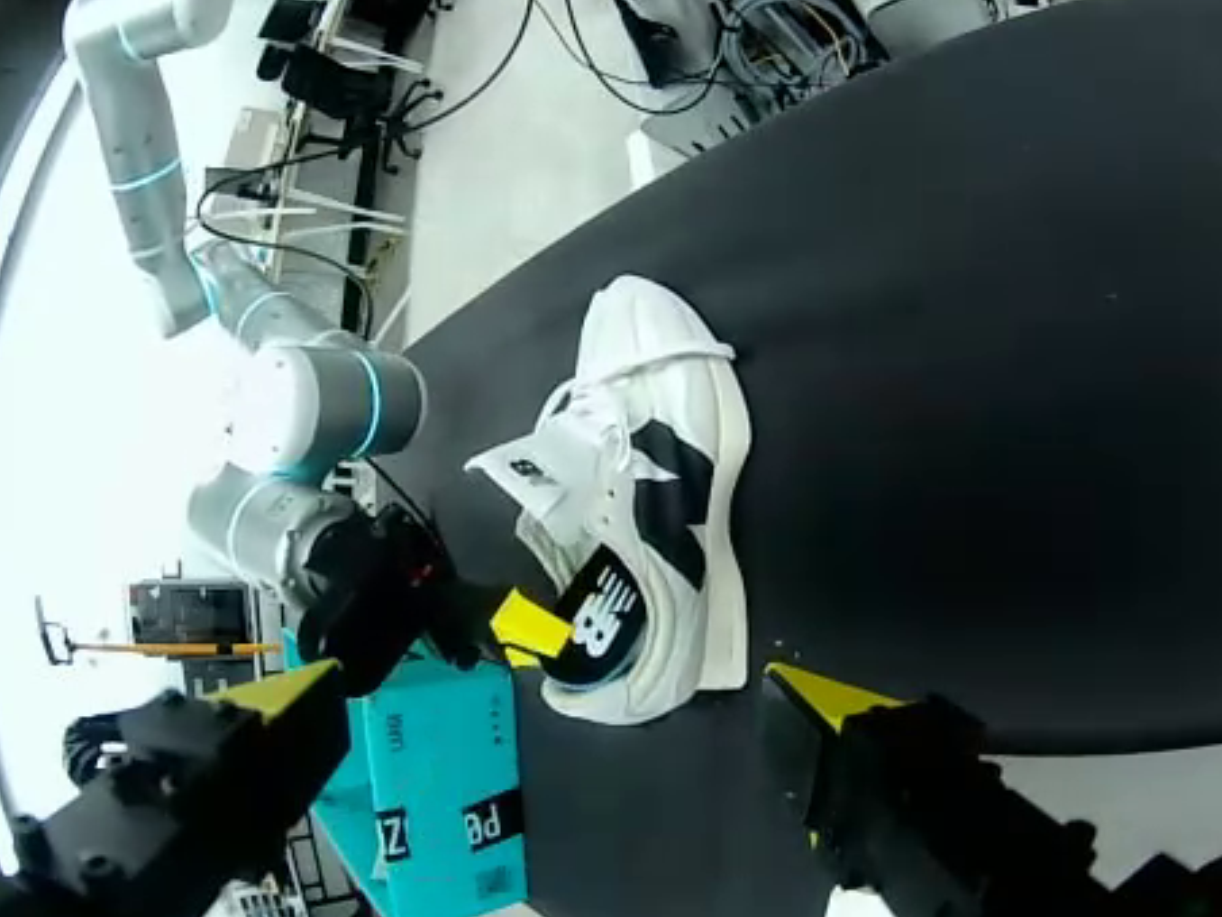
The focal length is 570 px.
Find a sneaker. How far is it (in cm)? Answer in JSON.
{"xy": [625, 472], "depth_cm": 32.1}
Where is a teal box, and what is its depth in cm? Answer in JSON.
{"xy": [420, 812], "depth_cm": 45.7}
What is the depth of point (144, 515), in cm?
251.6
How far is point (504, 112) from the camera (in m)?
2.137
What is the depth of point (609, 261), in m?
0.454
